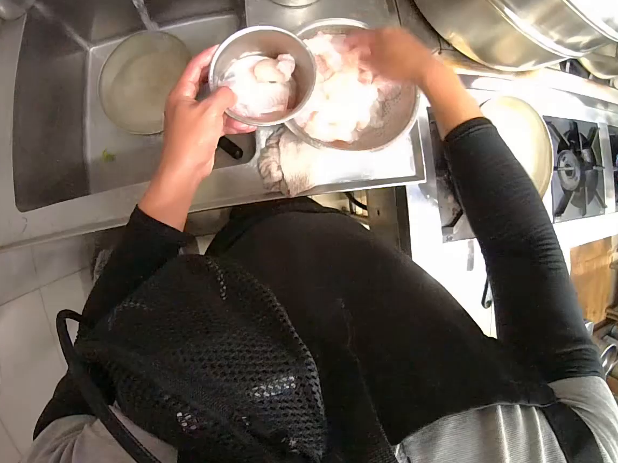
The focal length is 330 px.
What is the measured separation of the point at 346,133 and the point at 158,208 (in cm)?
30.4

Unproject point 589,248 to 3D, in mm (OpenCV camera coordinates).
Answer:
(1876, 98, 1640)

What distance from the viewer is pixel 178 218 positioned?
334 millimetres

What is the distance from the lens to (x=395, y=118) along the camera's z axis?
50.0 centimetres

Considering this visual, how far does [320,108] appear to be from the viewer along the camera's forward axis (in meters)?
0.473

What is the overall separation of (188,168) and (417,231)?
519 mm

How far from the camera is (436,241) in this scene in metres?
0.691

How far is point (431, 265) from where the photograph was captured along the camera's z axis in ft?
2.266

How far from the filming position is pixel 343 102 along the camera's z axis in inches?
19.01

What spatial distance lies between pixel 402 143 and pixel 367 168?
82mm

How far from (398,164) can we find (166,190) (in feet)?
1.324

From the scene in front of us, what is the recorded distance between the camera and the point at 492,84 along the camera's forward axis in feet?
2.708

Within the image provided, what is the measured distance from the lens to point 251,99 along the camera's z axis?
15.04 inches

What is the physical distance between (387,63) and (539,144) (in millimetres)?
508

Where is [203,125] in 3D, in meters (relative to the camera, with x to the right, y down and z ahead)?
(-0.105, -0.105, 0.305)

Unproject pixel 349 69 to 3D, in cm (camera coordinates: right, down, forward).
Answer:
(6.1, -25.6, 47.8)

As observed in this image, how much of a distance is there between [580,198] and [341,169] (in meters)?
0.798

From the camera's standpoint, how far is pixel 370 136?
0.499 meters
